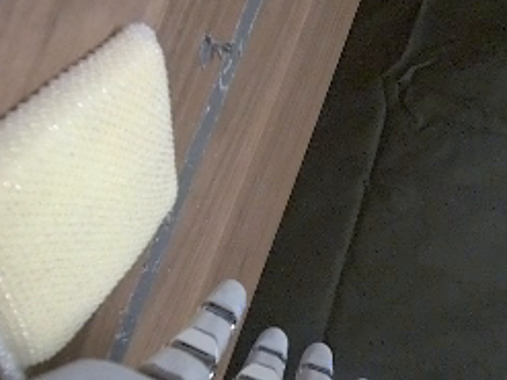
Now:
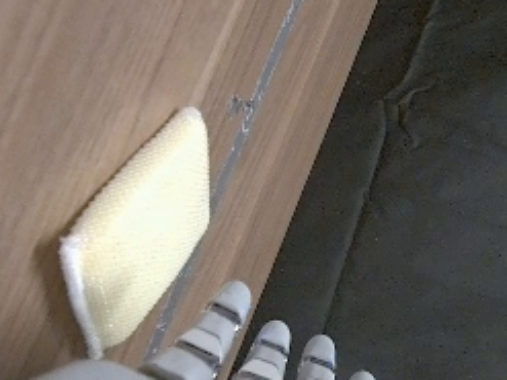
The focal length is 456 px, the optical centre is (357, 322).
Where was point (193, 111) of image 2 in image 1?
[145, 30]
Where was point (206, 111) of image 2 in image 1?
[166, 43]
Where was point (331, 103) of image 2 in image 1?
[324, 81]
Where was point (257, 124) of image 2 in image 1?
[239, 82]
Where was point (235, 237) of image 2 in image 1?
[216, 228]
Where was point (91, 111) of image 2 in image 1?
out of view
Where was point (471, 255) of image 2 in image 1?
[486, 246]
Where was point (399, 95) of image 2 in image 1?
[399, 71]
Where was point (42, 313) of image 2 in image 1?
out of view
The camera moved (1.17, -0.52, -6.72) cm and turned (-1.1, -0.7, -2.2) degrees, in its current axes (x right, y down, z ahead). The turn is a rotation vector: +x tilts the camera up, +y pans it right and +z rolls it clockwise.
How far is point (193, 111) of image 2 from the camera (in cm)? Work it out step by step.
Same point in image 1: (145, 30)
Lens distortion: small, but non-square pixels can throw off triangulation
Depth by eye ≈ 23.0 cm
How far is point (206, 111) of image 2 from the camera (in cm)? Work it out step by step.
Same point in image 1: (166, 43)
Lens distortion: small, but non-square pixels can throw off triangulation
Depth by eye ≈ 26.6 cm
